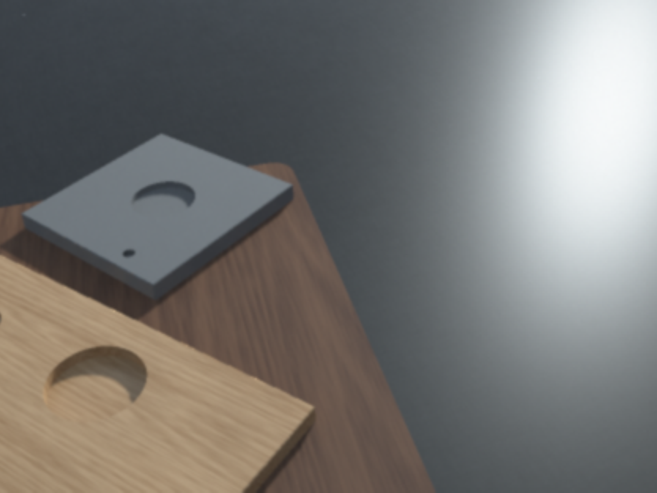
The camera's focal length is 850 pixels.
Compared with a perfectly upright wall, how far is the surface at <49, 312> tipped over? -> roughly 90 degrees
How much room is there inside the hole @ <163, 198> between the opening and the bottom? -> roughly 0.5 cm
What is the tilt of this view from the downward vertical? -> roughly 53 degrees
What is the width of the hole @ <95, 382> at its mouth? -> roughly 4.7 cm
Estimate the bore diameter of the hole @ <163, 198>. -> roughly 3.8 cm
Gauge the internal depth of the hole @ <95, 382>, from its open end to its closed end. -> roughly 0.7 cm
